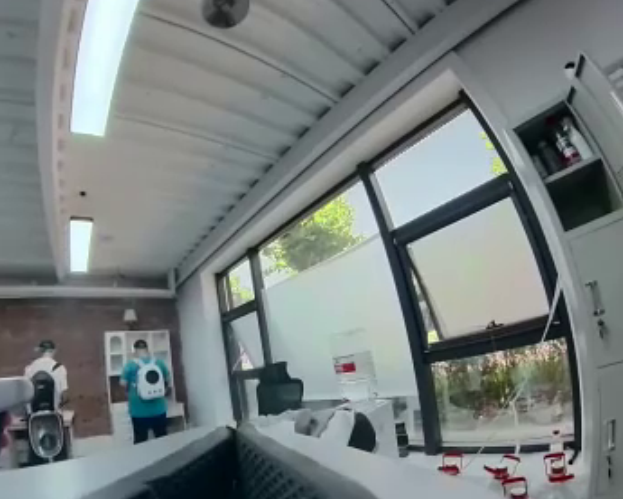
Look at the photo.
dist pixel (112, 230) to the garment at (344, 423):
352 cm
viewer distance to the garment at (344, 423):
52 cm
pixel (307, 225) z distance from camera:
308 cm
